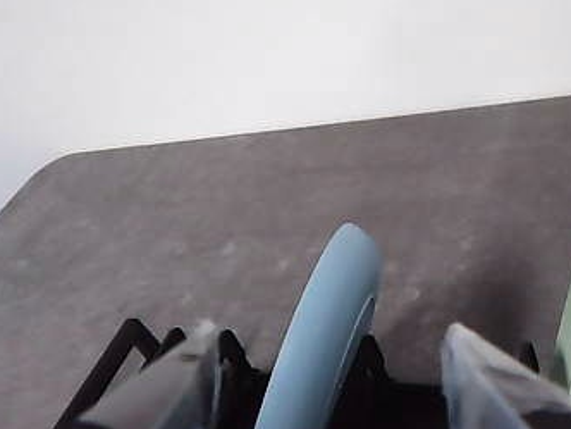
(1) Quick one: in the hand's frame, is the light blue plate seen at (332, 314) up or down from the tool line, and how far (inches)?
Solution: 5.2 inches down
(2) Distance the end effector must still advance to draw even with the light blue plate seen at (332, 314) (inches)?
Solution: around 9.5 inches
